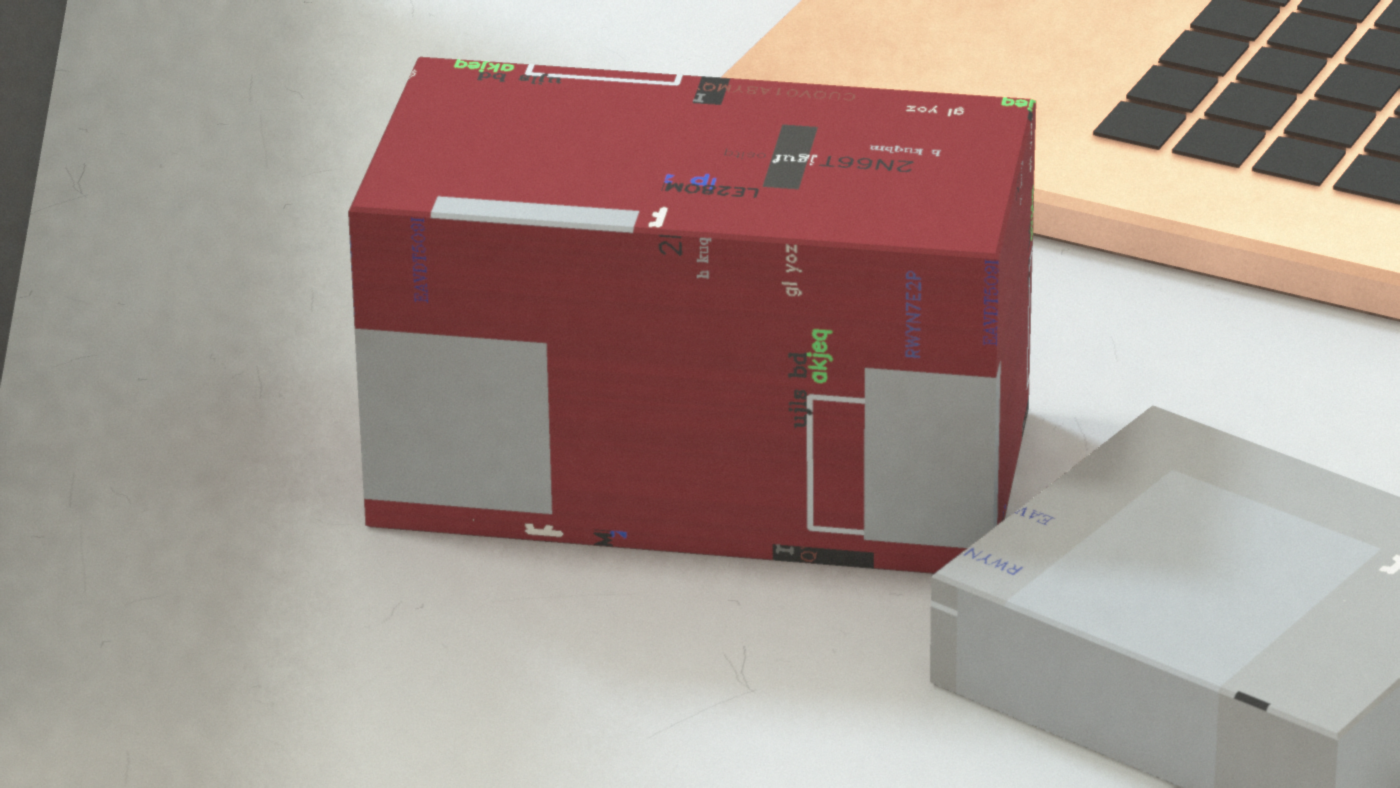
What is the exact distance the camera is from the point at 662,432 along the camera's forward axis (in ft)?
3.375

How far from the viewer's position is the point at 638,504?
1039 mm

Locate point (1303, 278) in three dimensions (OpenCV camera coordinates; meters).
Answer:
(0.130, -0.025, 1.120)

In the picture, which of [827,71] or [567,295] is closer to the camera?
[567,295]

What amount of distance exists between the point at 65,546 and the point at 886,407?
0.556 feet

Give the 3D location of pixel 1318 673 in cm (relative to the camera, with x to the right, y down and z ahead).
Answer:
(11.4, 5.1, 96.0)

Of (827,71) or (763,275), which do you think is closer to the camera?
(763,275)

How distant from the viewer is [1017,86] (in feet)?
3.884

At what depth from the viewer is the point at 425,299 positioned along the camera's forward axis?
102.2cm

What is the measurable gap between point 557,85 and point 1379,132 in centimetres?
20.9

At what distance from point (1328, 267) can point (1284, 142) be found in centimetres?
5.1

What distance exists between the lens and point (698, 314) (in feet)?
3.323

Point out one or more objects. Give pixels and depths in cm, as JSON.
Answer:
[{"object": "box", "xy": [694, 313], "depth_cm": 101.3}]

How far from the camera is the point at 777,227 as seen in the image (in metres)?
1.005

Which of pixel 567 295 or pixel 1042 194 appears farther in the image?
pixel 1042 194

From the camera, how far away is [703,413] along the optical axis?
1025 millimetres

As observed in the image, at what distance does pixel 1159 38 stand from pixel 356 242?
0.259 m

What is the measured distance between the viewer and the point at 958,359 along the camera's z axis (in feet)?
3.308
